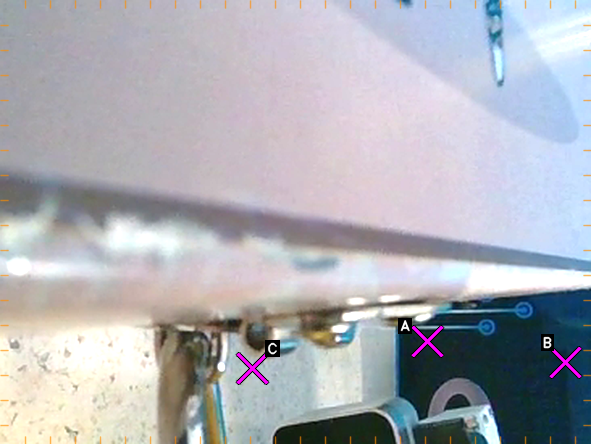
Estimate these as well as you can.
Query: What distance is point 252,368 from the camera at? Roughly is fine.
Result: About 0.30 meters.
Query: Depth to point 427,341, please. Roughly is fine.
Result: About 0.74 meters.
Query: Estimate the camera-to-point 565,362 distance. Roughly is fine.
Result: About 0.69 meters.
